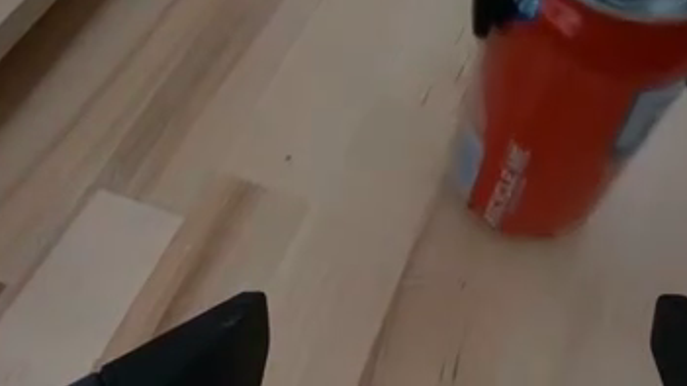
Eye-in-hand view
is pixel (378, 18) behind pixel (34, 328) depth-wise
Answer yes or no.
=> Yes.
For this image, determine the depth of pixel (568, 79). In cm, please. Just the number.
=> 17.1
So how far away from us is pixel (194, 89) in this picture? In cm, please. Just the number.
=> 30.8
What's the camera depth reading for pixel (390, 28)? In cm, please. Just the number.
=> 32.6
